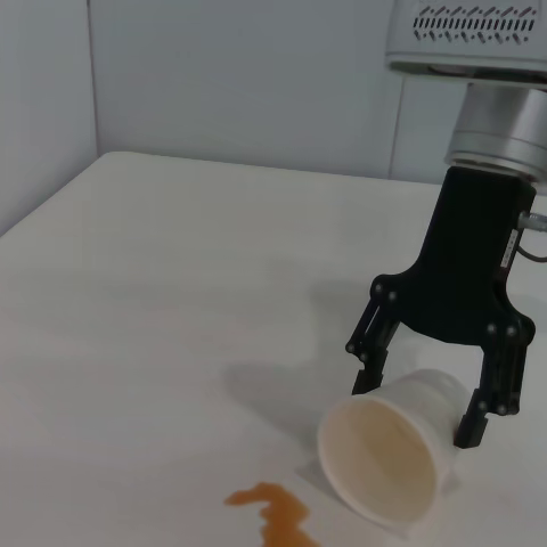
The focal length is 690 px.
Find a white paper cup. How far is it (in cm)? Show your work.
Position in the image: (389, 450)
Opposite edges: (355, 509), (425, 371)
Size in the image = sqrt((425 - 355)^2 + (509 - 371)^2) = 155 px
Real size ≈ 9.5 cm
Depth = focal length * real size / size in the image = 690 * 9.5 / 155 = 42.3 cm
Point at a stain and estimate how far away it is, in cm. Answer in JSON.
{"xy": [283, 513], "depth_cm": 40.0}
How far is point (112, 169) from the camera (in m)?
0.886
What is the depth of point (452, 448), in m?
0.393
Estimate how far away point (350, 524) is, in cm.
39.4
